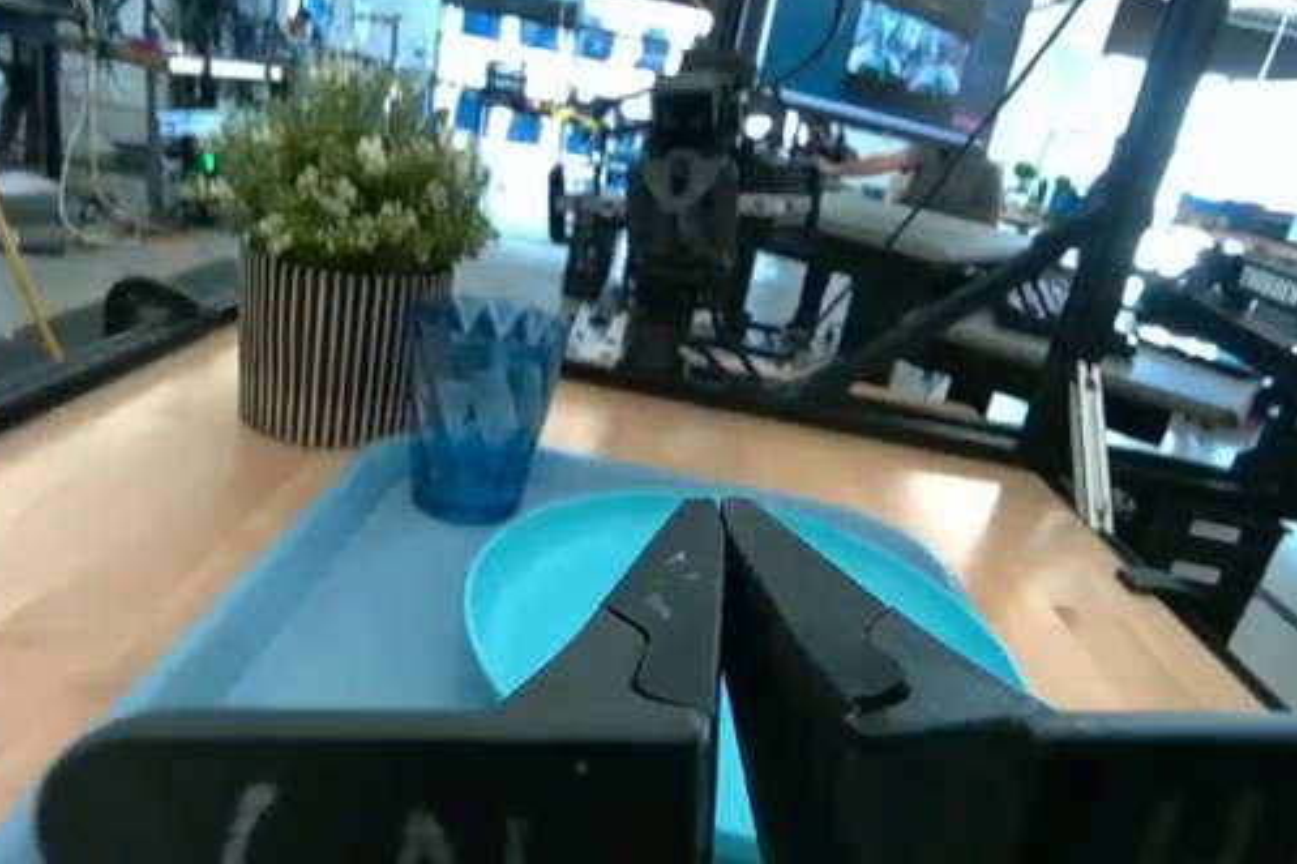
How wide is the dark-blue translucent tumbler cup, so I know how far to open the claw? Reply in plain English.

A gripper closing on the dark-blue translucent tumbler cup needs an opening of about 7.3 centimeters.

Which has more distance from the camera: the dark-blue translucent tumbler cup or the tray near 332,630? Reply in plain English.

Measured from the camera, the farther of the tray near 332,630 and the dark-blue translucent tumbler cup is the dark-blue translucent tumbler cup.

Length of the dark-blue translucent tumbler cup (longest side)? Reply in plain English.

Lengthwise, the dark-blue translucent tumbler cup comes in at around 13.1 centimeters.

